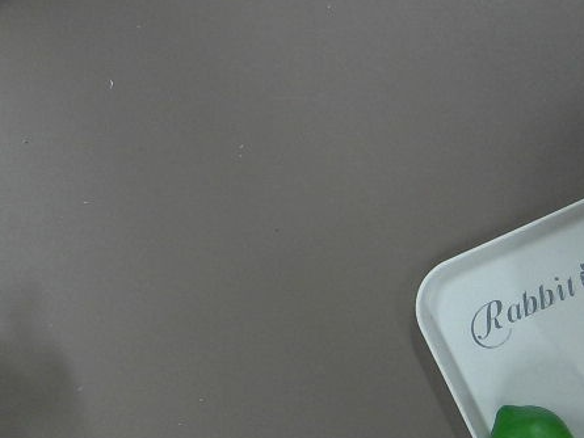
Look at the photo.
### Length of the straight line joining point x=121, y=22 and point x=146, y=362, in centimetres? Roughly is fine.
27cm

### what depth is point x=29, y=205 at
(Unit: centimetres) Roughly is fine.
47cm

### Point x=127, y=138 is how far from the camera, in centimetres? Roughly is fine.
47cm

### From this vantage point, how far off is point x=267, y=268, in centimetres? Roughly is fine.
43cm

